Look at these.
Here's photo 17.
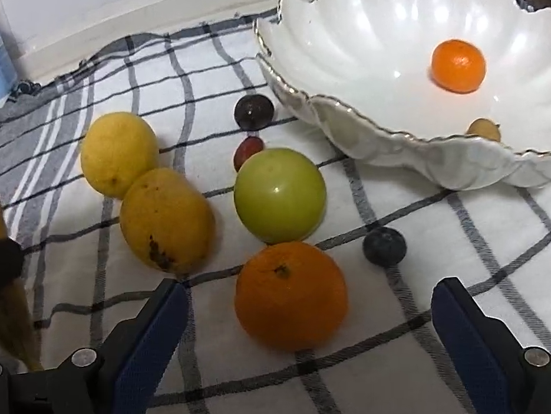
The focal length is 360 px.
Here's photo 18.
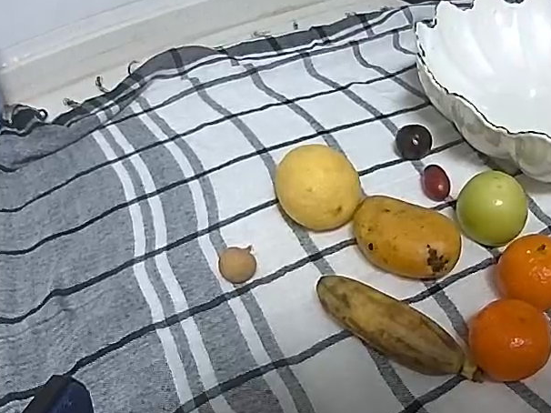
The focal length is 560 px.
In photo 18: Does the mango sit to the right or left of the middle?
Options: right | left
right
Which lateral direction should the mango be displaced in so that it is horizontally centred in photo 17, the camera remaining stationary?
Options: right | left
right
